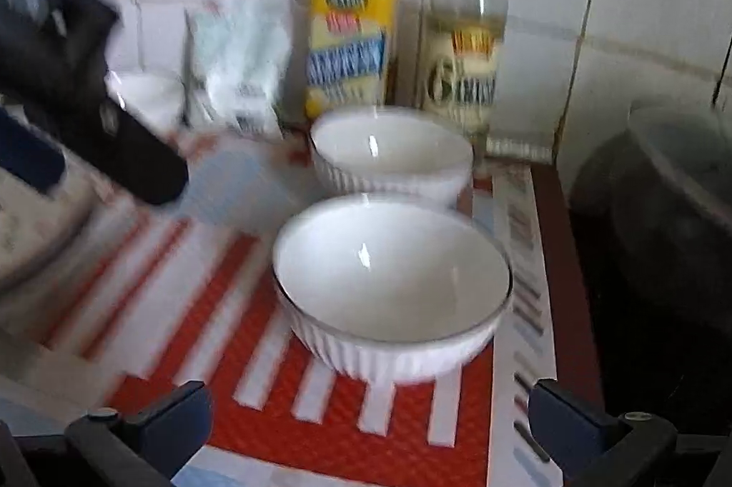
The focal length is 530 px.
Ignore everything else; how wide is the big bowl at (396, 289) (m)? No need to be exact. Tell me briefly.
For the big bowl at (396, 289), the width is 0.11 m.
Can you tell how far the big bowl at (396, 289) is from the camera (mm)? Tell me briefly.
In this image, the depth of the big bowl at (396, 289) is roughly 286 mm.
